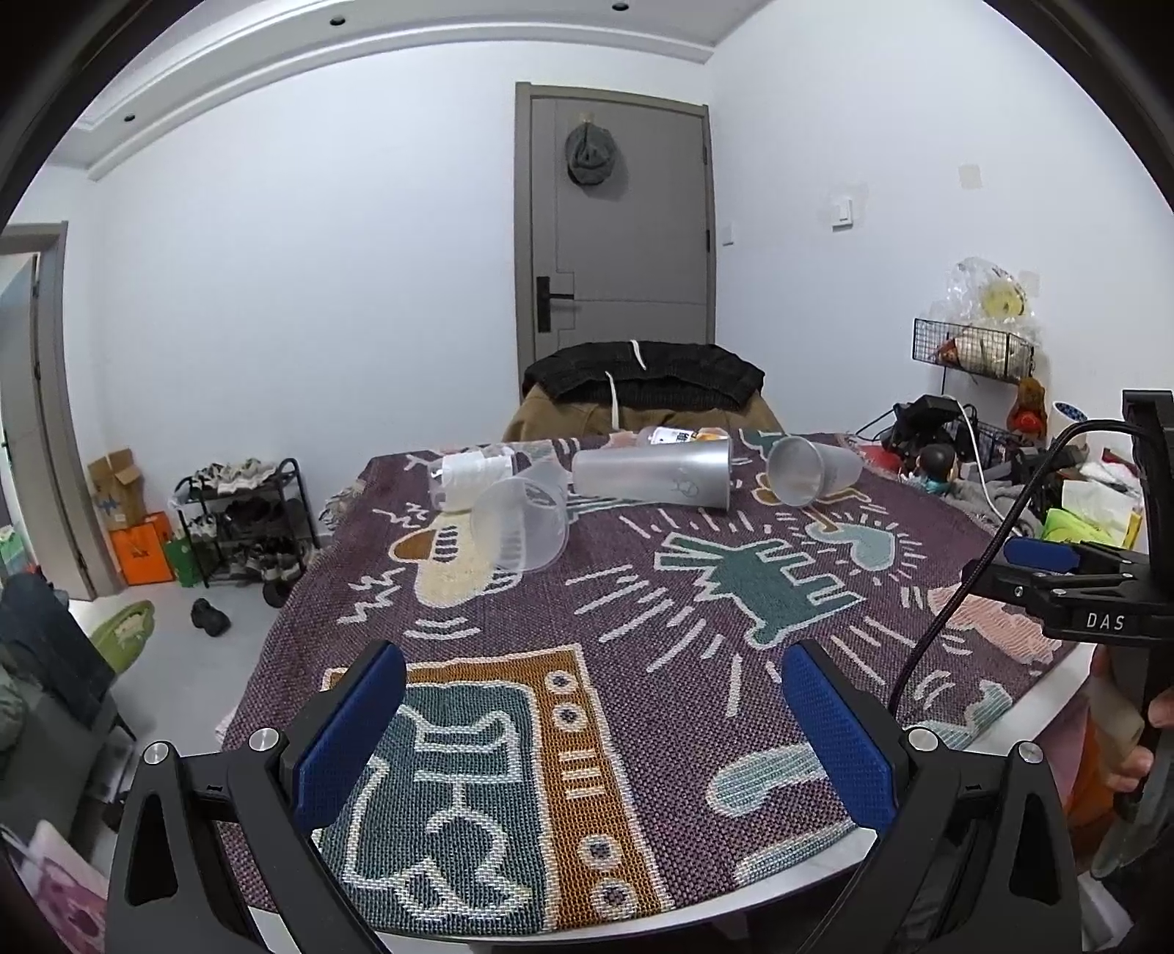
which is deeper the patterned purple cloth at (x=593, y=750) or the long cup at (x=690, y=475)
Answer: long cup
